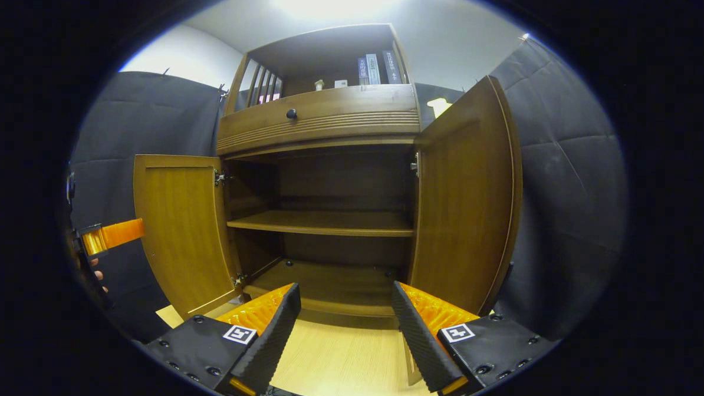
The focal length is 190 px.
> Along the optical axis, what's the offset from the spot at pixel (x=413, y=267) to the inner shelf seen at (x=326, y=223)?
12.5 centimetres behind.
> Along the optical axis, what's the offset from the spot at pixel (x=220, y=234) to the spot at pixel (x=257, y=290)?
8.1 centimetres behind.
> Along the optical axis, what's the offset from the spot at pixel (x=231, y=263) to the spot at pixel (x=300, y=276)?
19.5 centimetres behind.
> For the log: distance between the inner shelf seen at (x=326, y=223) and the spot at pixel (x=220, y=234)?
About 34.6 centimetres apart.
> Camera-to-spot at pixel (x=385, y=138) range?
Maybe 38.4 centimetres.
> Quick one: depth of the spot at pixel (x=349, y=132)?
38.9 centimetres or so.
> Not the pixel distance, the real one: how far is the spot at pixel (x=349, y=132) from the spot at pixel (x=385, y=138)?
The distance is about 7.9 centimetres.
